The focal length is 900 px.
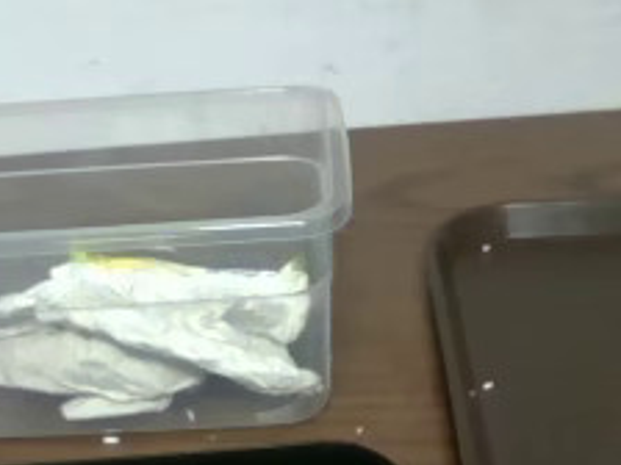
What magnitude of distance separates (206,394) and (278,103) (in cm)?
14.1

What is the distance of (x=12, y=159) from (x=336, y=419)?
7.94 inches

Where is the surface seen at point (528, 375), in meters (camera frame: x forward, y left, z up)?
(0.380, -0.090, -0.060)

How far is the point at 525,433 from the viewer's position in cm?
34.9

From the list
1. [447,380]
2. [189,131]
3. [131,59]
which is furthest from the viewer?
[131,59]

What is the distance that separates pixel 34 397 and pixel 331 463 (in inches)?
5.20

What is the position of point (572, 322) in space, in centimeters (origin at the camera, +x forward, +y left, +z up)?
(41.1, -11.7, -4.1)

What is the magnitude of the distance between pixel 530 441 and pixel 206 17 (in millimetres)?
355

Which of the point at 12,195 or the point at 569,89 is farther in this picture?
the point at 569,89

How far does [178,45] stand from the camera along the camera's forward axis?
1.930 ft

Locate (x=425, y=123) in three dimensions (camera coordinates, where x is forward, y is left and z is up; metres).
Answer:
(0.623, -0.076, 0.073)

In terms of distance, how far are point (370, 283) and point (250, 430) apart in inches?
4.69

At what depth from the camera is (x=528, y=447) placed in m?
0.341

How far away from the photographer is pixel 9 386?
1.135ft

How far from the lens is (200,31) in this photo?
0.585 metres

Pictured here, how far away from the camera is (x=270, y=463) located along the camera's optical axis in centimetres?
28.9

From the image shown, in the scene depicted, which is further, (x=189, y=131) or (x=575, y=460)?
(x=189, y=131)

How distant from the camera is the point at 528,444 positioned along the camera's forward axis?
1.123ft

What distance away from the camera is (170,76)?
1.963ft

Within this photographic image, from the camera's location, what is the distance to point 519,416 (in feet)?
1.172

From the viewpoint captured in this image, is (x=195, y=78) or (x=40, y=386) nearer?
(x=40, y=386)

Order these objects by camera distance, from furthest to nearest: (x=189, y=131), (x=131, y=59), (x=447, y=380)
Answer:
(x=131, y=59)
(x=189, y=131)
(x=447, y=380)

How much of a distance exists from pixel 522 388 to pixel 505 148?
245 millimetres
